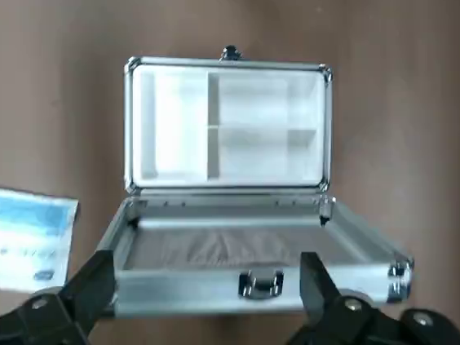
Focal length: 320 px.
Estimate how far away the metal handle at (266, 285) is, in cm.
23.6
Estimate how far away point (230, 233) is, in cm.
35.7
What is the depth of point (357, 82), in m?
0.52
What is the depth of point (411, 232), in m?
0.54
